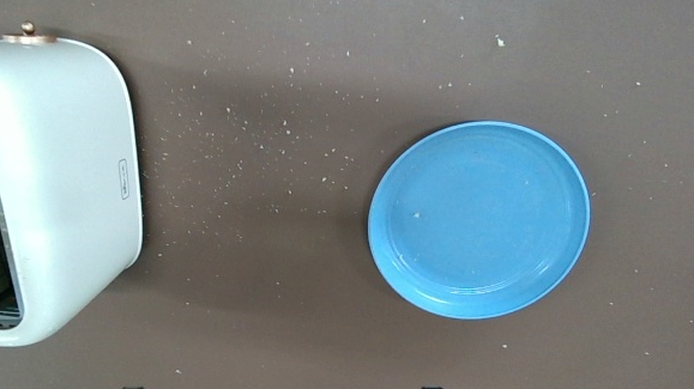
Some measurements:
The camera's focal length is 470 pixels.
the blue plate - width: 19.6 cm
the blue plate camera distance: 44.0 cm
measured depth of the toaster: 30.5 cm
